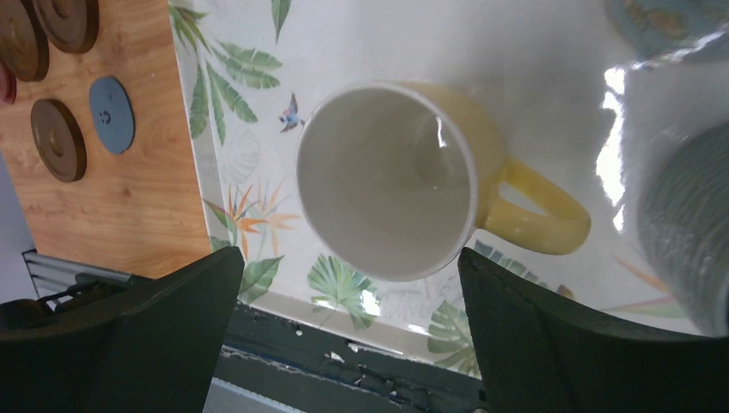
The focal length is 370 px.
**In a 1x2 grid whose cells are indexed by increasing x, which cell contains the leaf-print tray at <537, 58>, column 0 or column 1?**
Column 1.

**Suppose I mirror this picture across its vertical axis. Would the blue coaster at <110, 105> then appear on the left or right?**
Right.

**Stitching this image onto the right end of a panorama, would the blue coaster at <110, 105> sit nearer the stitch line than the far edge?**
Yes.

